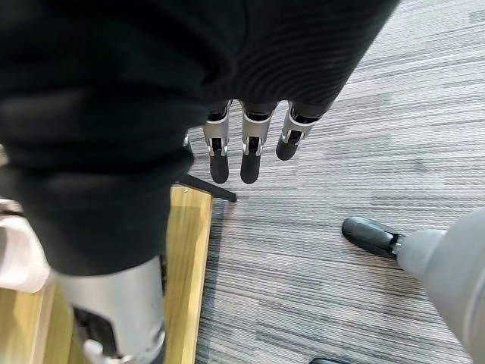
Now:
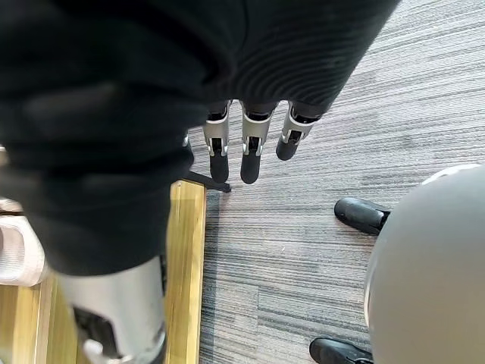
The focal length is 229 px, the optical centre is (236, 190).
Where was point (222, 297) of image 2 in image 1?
[220, 309]
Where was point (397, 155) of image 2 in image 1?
[408, 178]
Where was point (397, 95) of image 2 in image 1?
[411, 119]
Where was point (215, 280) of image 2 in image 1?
[215, 290]
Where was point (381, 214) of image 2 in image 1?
[390, 236]
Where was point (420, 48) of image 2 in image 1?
[436, 74]
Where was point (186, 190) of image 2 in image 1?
[192, 198]
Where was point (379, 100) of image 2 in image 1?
[392, 122]
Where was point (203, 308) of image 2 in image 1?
[201, 318]
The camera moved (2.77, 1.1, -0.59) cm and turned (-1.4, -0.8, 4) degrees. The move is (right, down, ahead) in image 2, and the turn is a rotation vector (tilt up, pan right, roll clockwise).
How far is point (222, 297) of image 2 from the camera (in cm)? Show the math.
Same point in image 1: (220, 309)
Lens distortion: small
With the camera's turn undone = (220, 309) rotated by (1.4, 0.8, -4) degrees = (231, 303)
Shift in x = 231 - 222 = 9 px, too small to triangulate
Estimated depth ~ 67.0 cm
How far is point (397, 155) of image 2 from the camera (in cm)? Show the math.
Same point in image 1: (408, 178)
Lens distortion: small
With the camera's turn undone = (408, 178) rotated by (1.4, 0.8, -4) degrees = (412, 160)
Shift in x = 412 - 397 = 15 px
Pixels from centre = 412 - 236 = 176 px
Depth = (focal length * move right - pixels from centre * move ahead) / shift = (229 * 2.77 - 176 * (-0.59)) / 15 = (634.33 - (-103.84)) / 15 = 738.17 / 15 = 49.2 cm
